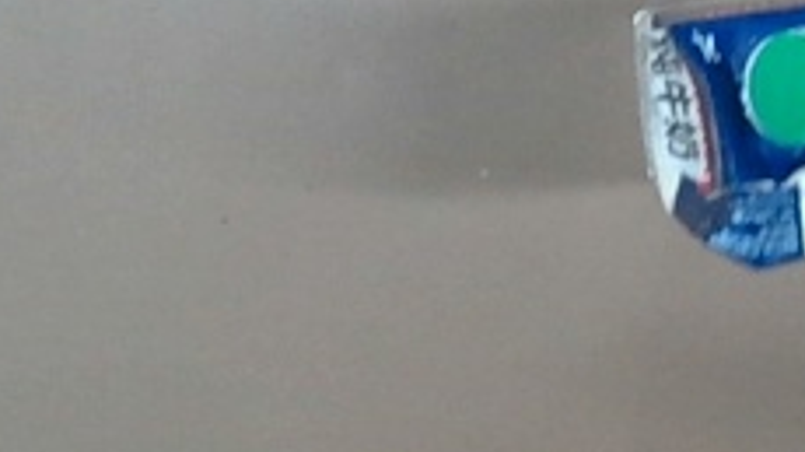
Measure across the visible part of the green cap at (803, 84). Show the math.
Actual size ≈ 3.4 cm
Opposite edges: (803, 29), (803, 148)
Apparent size = 148 - 29 = 119 px
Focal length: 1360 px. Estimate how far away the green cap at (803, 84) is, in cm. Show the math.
Depth = focal length · actual size / apparent size = 1360 · 3.4 / 119 = 38.9 cm
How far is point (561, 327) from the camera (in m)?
0.59
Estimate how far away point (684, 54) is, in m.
0.39
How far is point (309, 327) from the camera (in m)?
0.59
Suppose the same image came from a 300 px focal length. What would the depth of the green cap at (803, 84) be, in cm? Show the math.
Depth = focal length · actual size / apparent size = 300 · 3.4 / 119 = 8.6 cm
